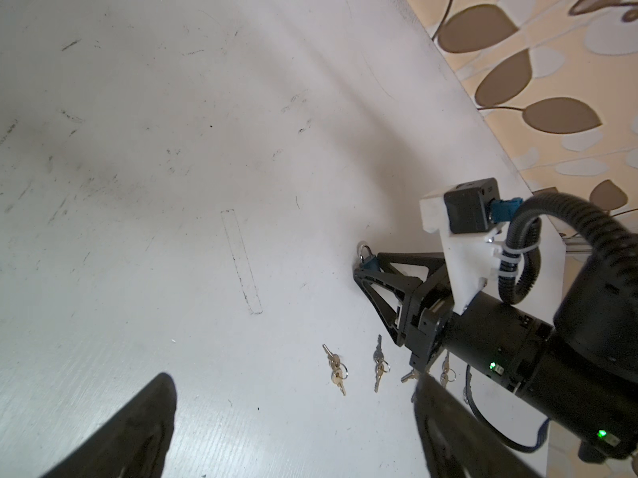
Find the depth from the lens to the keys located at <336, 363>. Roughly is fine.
Depth: 11 inches.
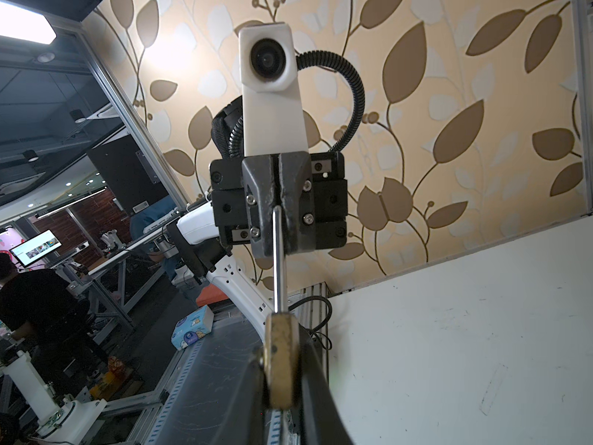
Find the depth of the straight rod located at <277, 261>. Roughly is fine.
Depth: 4 inches.
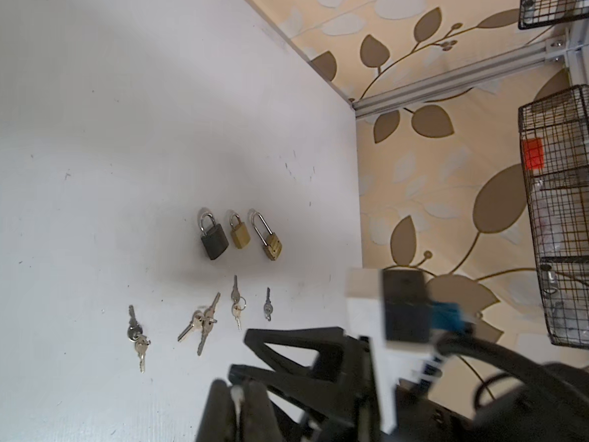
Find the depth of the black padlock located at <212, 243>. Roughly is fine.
Depth: 15 inches.
